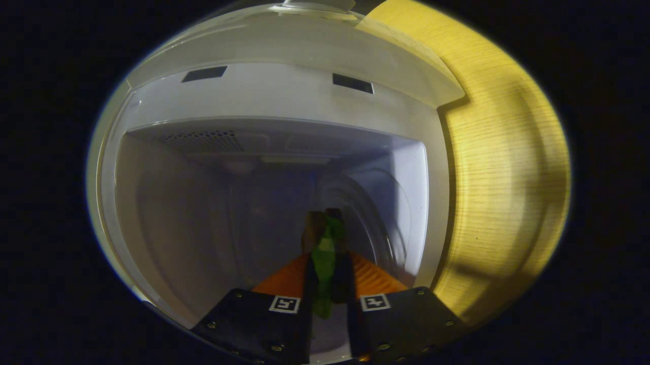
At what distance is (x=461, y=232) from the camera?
0.103 metres

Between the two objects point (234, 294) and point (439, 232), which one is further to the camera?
point (439, 232)

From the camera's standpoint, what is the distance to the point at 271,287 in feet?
0.249

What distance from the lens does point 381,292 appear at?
71 mm

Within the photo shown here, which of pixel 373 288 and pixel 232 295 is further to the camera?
pixel 373 288

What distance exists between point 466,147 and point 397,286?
0.426ft

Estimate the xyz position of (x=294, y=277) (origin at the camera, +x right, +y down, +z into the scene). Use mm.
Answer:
(-23, 65, 91)

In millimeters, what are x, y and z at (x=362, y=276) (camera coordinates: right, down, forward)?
(21, 65, 92)

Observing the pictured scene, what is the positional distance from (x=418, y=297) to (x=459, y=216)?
3.57 inches

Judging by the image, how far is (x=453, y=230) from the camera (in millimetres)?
111

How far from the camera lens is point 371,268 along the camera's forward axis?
10.2 centimetres

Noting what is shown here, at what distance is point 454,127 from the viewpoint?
0.106 meters

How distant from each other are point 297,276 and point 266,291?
27 mm

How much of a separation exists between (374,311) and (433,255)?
7.9 centimetres

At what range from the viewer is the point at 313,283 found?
8.7 centimetres

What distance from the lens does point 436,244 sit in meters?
0.101

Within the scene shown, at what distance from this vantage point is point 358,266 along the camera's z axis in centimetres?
10.7

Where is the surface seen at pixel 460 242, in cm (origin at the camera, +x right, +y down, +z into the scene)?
(11.1, 5.2, 10.2)

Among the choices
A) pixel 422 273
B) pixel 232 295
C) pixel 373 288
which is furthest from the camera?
pixel 422 273

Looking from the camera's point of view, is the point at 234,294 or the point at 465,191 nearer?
the point at 234,294

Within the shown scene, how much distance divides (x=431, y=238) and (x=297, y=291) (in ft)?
0.316

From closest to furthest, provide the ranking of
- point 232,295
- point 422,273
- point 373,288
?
point 232,295, point 373,288, point 422,273

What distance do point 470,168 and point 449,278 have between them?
0.115 metres
